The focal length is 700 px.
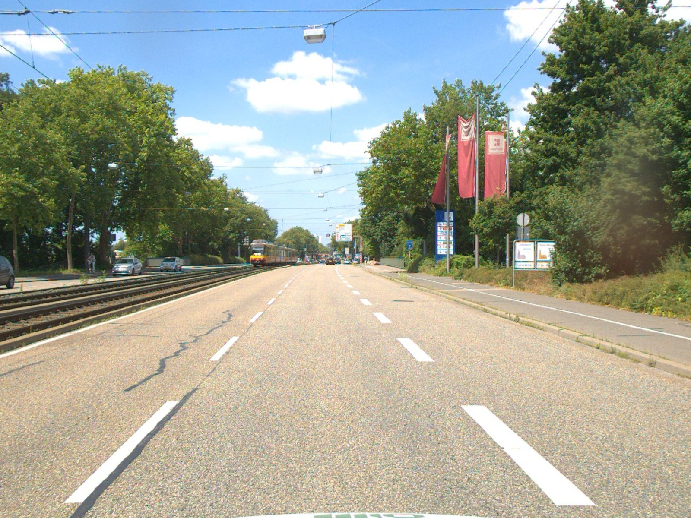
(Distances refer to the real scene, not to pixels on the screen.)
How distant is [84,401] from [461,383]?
4280 millimetres

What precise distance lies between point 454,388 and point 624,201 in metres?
20.0

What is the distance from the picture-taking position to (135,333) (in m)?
13.4

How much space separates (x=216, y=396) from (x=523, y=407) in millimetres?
3224

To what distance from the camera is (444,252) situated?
5529 cm

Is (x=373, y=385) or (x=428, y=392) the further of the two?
(x=373, y=385)

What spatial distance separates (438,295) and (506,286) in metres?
3.80

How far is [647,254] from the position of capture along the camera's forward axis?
33.1 metres

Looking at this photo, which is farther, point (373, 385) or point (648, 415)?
point (373, 385)

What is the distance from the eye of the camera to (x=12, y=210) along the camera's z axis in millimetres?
49763

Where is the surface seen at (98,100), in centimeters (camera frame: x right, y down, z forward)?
(-2079, -1272, 5831)

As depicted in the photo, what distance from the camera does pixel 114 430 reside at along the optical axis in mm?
6045

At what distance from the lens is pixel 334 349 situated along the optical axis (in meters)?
11.3

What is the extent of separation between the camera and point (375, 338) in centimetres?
1272

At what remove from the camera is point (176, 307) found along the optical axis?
19480mm

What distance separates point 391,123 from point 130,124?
22951 mm

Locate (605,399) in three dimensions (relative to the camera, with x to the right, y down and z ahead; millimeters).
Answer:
(2822, 1450, 7637)

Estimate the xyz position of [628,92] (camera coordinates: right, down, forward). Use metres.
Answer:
(12.92, -7.25, 32.10)

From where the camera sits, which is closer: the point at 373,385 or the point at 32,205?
the point at 373,385

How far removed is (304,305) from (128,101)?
174 feet

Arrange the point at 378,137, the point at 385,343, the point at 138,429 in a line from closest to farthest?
the point at 138,429 → the point at 385,343 → the point at 378,137

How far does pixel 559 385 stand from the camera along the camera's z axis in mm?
8310

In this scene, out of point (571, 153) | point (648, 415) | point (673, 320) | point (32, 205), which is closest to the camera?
point (648, 415)
